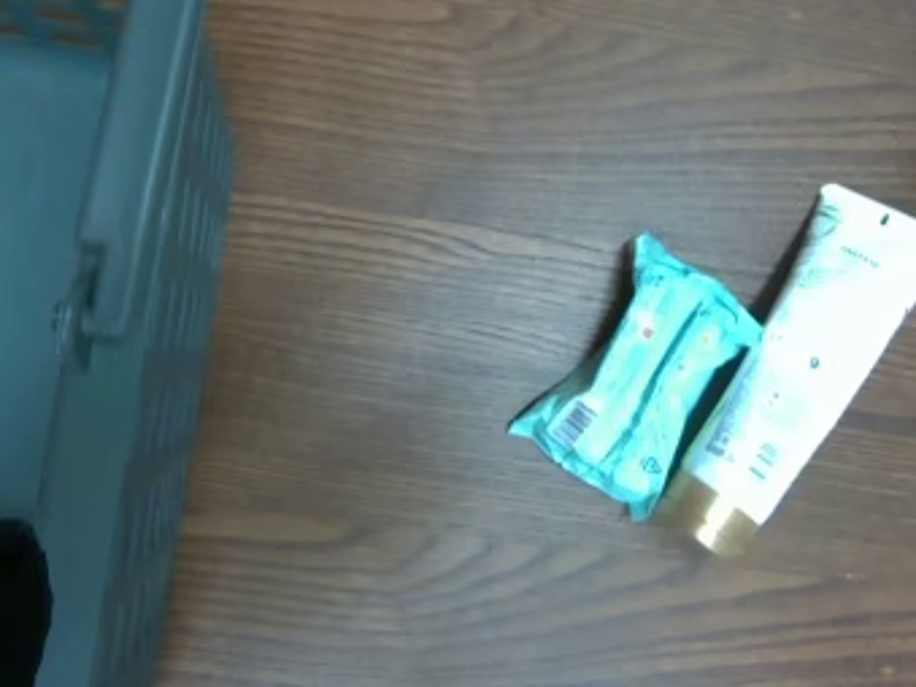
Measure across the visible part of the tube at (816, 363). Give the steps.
True span ≈ 20.3 cm
Endpoints: (719, 554), (893, 212)
Apparent span = √((893 - 719)² + (554 - 212)²) = 384 px
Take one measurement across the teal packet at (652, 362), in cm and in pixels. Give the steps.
True span ≈ 12.0 cm
Endpoints: (578, 474), (709, 279)
Apparent span = √((709 - 578)² + (474 - 279)²) = 235 px
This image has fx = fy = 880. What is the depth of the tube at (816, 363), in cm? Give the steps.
Depth = focal length × true span / apparent span = 880 × 20.3 / 384 = 46.5 cm
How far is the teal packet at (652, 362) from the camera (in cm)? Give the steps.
Depth = focal length × true span / apparent span = 880 × 12.0 / 235 = 44.9 cm
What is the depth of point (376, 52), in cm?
48.4
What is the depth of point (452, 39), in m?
0.489
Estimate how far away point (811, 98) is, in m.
0.506
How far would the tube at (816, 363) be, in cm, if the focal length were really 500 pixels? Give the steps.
Depth = focal length × true span / apparent span = 500 × 20.3 / 384 = 26.4 cm
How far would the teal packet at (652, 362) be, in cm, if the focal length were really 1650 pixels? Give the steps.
Depth = focal length × true span / apparent span = 1650 × 12.0 / 235 = 84.3 cm
